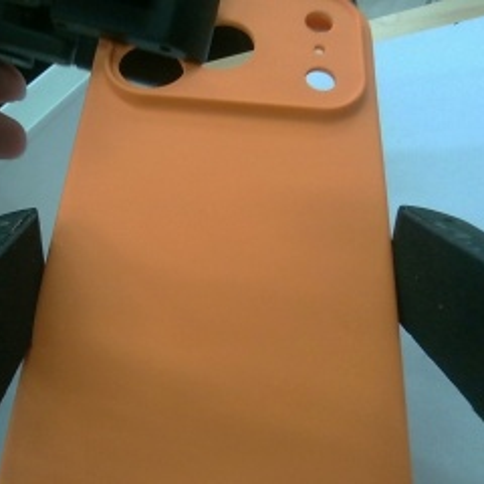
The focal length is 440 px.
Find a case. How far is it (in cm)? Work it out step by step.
Position in the image: (212, 303)
Edge pixels: (53, 242), (390, 242)
Size in pixels = 390 − 53 = 337 px
Physical size ≈ 6.9 cm
Distance = focal length × physical size / size in pixels = 440 × 6.9 / 337 = 9.0 cm
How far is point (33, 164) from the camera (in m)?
0.25
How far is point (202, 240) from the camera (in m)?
0.09
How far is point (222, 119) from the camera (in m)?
0.10
